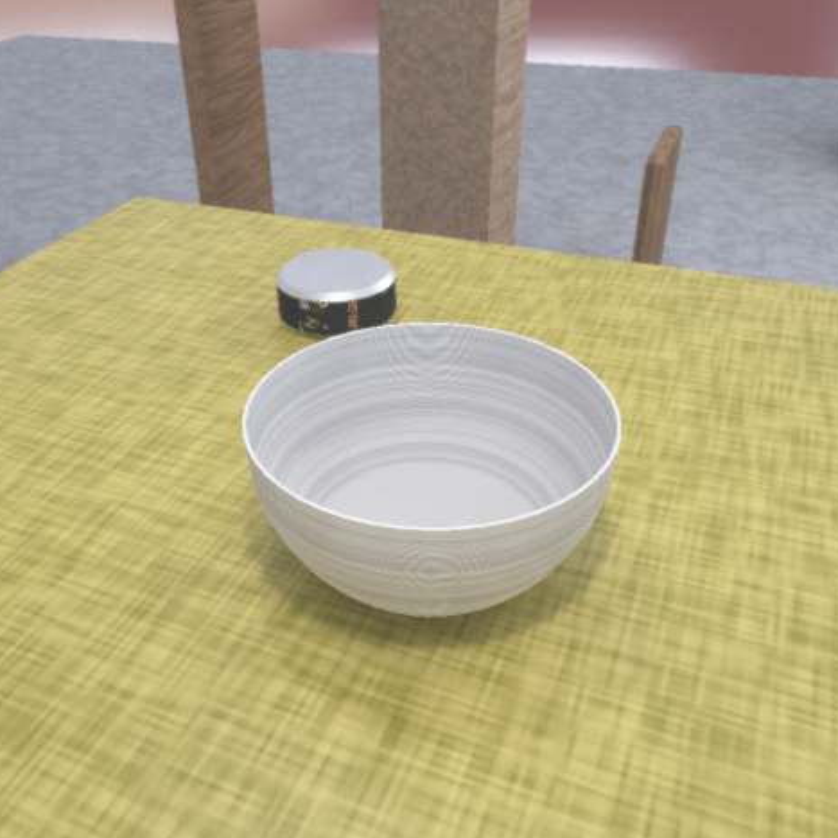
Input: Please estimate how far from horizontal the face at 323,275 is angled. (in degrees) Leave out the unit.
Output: 0
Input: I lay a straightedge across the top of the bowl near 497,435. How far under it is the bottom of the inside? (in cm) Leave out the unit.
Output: 7.2
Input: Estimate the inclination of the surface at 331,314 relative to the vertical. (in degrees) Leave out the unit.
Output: 0
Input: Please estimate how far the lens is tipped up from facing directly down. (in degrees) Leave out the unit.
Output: 57
